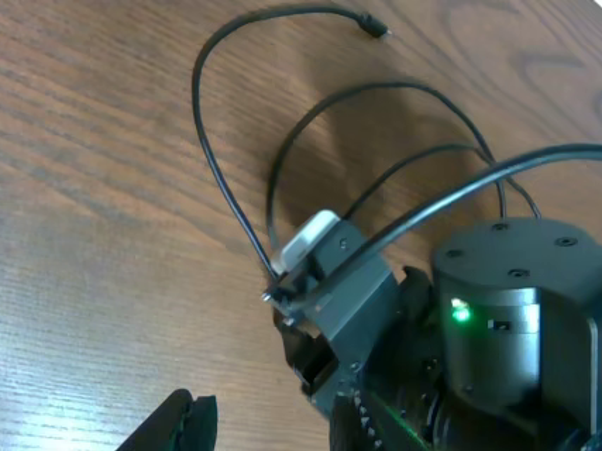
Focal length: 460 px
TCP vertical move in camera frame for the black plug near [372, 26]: Up.
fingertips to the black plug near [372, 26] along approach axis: 12.9 inches.
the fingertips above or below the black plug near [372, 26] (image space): Below.
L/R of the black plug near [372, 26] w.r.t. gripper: Right.
